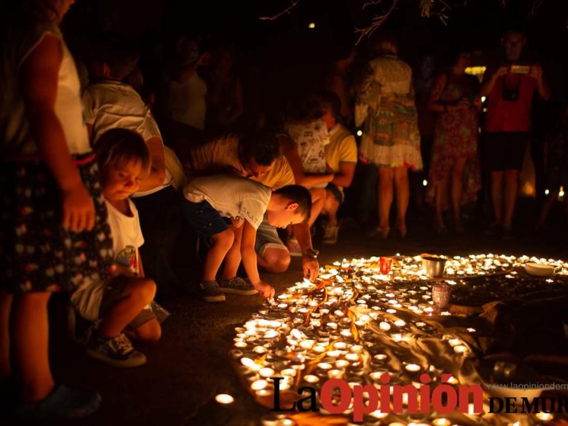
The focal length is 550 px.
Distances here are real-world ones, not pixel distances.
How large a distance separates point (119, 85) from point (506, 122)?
4431mm

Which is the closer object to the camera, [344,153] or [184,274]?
[184,274]

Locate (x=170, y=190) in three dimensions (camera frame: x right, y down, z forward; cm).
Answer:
(-80, -16, 390)

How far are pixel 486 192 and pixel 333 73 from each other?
265 centimetres

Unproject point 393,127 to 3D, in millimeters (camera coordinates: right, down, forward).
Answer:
(1141, -894, 5760)

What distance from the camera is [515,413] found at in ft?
6.99

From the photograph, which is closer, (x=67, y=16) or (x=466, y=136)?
(x=67, y=16)

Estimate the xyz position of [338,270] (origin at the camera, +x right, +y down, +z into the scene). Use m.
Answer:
(0.44, 0.46, 4.39)

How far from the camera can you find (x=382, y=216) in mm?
5956

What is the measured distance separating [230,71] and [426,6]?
8.22 ft

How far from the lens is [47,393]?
2107 mm

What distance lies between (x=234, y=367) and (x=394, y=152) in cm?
382

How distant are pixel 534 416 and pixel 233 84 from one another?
4.26 m

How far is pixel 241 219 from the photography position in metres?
3.79

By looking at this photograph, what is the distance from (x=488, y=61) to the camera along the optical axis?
7.53 m

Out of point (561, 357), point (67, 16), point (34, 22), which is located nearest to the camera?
point (34, 22)

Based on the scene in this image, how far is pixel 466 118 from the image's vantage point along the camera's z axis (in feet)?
19.9

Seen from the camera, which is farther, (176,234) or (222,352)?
(176,234)

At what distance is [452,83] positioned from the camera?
6.02 metres

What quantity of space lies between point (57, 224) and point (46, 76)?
0.51 meters

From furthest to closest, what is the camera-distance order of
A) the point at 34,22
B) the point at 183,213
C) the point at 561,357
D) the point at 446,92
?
the point at 446,92
the point at 183,213
the point at 561,357
the point at 34,22

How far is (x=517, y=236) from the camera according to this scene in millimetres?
6117

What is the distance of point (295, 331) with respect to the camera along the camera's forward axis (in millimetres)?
2958
